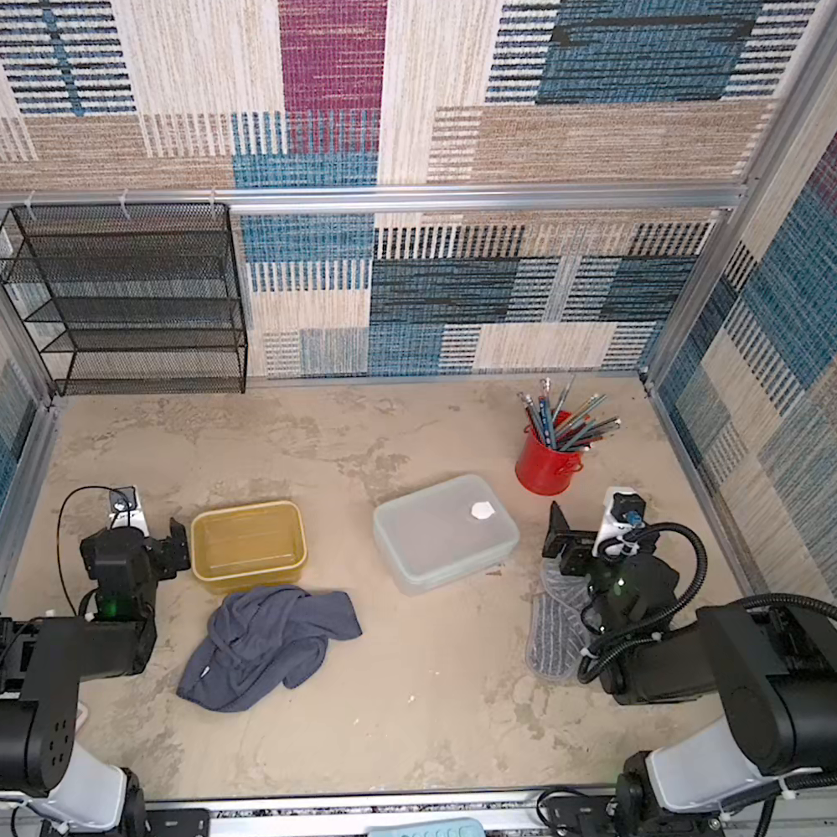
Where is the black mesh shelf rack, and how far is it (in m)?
(105, 297), 1.113 m
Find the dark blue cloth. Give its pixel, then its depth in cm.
(253, 641), 86.1 cm
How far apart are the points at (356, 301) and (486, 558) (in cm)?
50.5
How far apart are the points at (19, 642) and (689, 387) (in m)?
1.145
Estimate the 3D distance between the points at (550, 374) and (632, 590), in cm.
64.7
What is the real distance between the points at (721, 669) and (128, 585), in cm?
58.6
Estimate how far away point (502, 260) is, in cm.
107.9
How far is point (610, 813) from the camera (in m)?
0.756
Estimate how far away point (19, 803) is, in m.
0.505
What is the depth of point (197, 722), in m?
0.841
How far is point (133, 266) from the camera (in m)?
1.079
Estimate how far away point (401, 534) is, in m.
0.947
